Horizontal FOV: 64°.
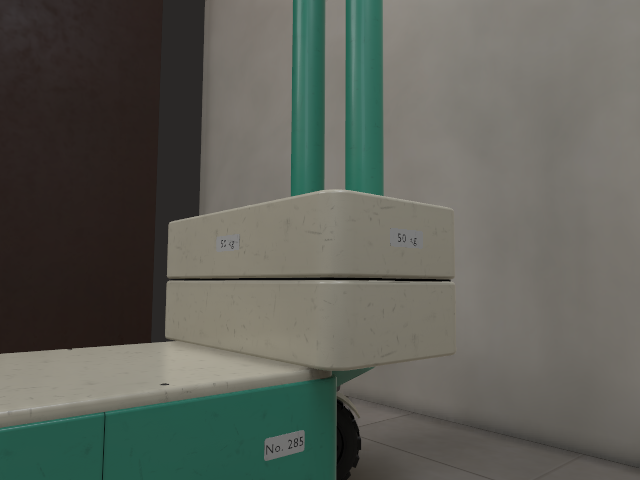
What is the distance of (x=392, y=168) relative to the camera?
1.35 metres

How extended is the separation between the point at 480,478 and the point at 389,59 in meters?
1.04

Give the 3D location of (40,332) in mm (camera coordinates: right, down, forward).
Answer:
(-929, 307, 1684)

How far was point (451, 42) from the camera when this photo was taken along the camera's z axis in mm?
1229

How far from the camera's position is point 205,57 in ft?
7.26

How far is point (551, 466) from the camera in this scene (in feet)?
2.90

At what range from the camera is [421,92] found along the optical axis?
129.0cm

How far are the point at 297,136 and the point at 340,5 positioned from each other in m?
0.86

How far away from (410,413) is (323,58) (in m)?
0.85

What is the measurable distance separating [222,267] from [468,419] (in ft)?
2.38

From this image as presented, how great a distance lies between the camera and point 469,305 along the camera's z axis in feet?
3.76

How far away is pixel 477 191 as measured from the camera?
115.0 centimetres

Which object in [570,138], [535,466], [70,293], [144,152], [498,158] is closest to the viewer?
[535,466]

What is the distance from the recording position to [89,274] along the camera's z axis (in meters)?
1.80

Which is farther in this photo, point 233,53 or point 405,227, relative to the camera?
point 233,53

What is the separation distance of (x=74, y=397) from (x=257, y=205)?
1.047 ft

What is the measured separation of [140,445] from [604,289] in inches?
33.40

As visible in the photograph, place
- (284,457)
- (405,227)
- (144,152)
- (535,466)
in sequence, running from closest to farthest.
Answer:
(284,457) → (405,227) → (535,466) → (144,152)

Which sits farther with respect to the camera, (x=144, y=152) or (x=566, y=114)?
(x=144, y=152)

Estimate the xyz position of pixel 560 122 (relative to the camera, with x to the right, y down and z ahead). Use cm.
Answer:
(48.2, -23.5, 101.6)

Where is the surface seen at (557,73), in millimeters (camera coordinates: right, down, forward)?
(481, -337, 1027)

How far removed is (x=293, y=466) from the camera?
1.754 ft

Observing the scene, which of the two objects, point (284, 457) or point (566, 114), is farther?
point (566, 114)
